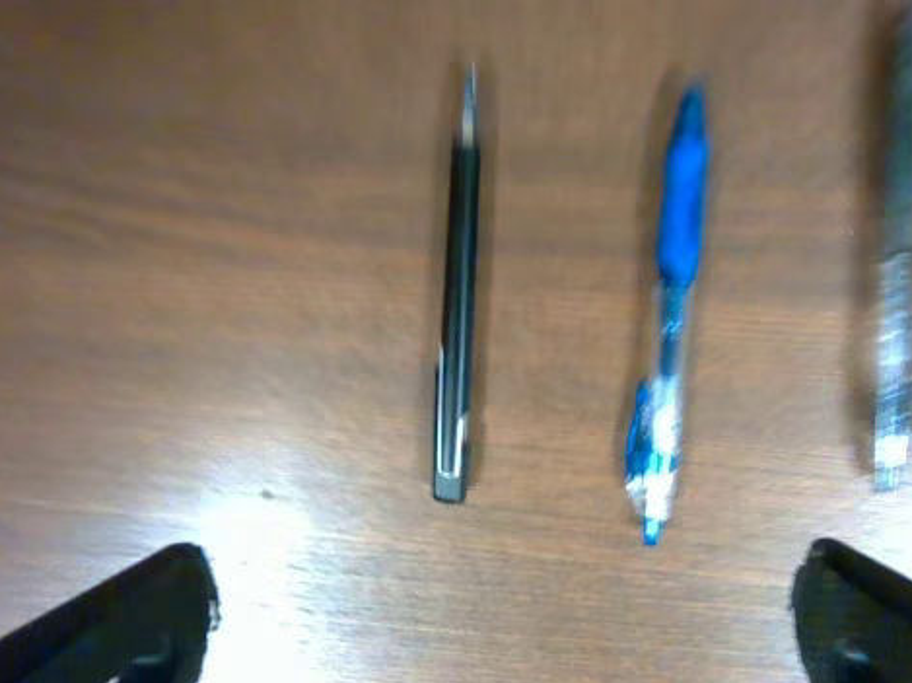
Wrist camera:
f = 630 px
- From the camera, which is not to the left of the other, the blue pen @ (652, 456) or the black pen @ (454, 397)?
- the blue pen
- If the image were flipped left-to-right, on which side of the grey pen @ (897, 349) would the black pen @ (454, 397) be, left or right?
- right
- Viewed from the camera, which direction does the blue pen @ (652, 456) move if it trades places with the grey pen @ (897, 349): right or left?
- right
- Suppose you tipped the photo onto its side so its top edge faced right. Which of the blue pen @ (652, 456) or the grey pen @ (897, 349) would sit nearer the right edge?
- the grey pen
- If this photo were flipped upside down, would the blue pen @ (652, 456) appear below the grey pen @ (897, 349)?
- no
